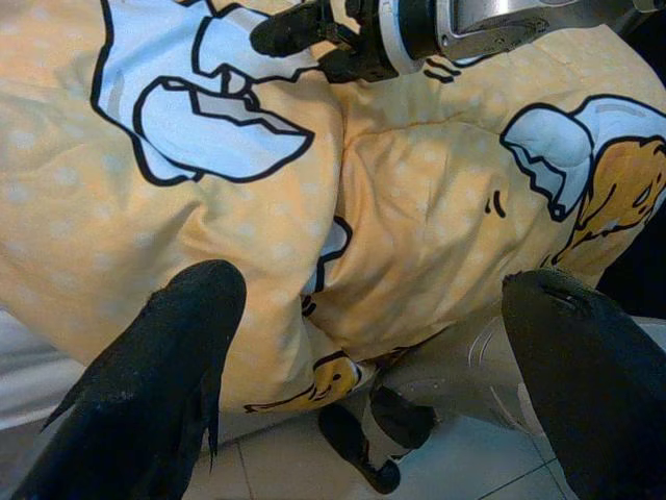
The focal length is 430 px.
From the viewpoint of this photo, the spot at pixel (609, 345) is 0.069 meters away.
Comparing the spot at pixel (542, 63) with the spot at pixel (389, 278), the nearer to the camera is the spot at pixel (389, 278).
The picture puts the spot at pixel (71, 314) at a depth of 0.244 meters.
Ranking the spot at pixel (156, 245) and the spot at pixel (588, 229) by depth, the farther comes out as the spot at pixel (588, 229).
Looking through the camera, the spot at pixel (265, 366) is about 0.270 meters away.
